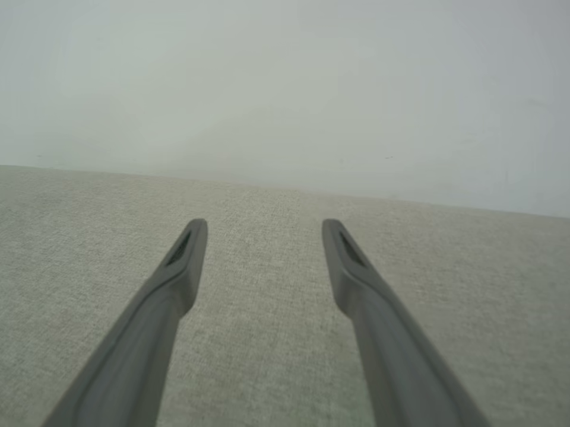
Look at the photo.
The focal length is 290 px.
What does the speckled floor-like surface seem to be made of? Carpet or similar fabric
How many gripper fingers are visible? Two
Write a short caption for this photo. An open gripper faces a bare, speckled grey-beige surface with a pale wall behind it.
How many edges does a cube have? 12 edges
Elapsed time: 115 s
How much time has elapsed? 115 seconds
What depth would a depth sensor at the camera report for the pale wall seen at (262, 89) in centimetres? 44.6
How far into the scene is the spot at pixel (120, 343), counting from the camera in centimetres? 6.1
